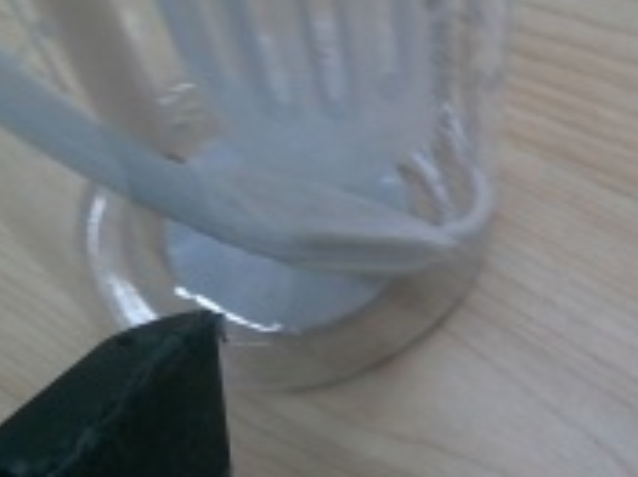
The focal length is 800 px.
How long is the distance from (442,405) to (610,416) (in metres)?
0.026

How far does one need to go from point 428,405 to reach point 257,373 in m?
0.027

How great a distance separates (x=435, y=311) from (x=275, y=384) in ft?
0.091

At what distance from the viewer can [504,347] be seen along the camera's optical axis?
0.403 feet

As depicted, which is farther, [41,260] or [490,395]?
[41,260]

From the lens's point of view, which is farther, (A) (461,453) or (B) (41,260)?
(B) (41,260)

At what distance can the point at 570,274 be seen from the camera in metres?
0.128

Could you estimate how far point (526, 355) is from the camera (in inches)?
4.78

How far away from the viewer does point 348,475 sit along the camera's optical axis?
4.59 inches

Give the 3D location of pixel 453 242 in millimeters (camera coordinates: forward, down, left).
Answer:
(130, 1, -22)

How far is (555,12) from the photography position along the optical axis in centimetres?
16.1

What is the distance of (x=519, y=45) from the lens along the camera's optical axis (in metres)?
0.158

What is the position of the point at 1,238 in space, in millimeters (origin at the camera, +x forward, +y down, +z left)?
(153, 1, 53)

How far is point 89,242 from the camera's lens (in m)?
0.138

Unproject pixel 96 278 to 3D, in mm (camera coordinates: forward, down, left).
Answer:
(132, 7, 33)

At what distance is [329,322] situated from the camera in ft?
0.426

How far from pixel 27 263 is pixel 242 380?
1.80 inches

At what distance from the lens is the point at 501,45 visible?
156 mm

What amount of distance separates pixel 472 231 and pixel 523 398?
3.1 cm
